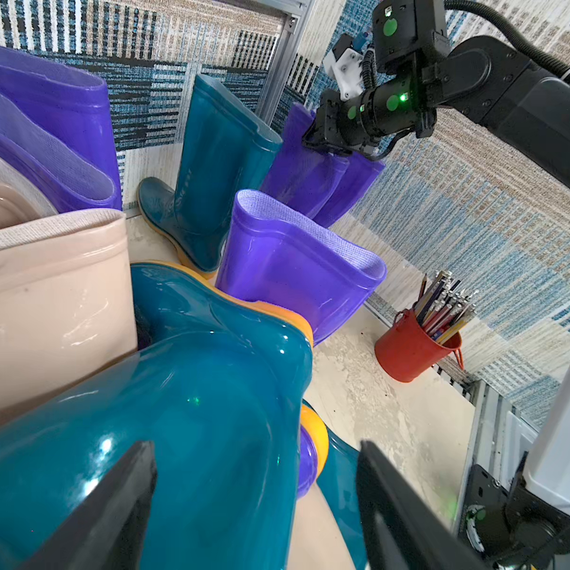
Q1. Along the approach direction, how far is the dark teal boot at <204, 394> past the fingertips? Use inches.
A1. 3.3

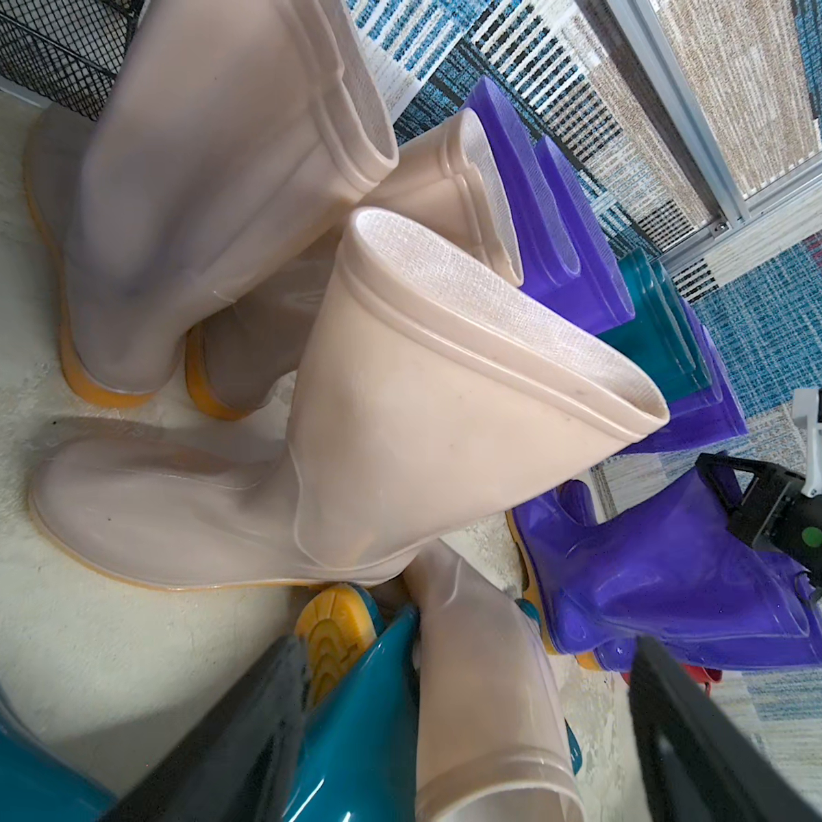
Q2. Along the approach direction, how far is the purple boot at <655, 572> past the fingertips? Use inches.
A2. 11.2

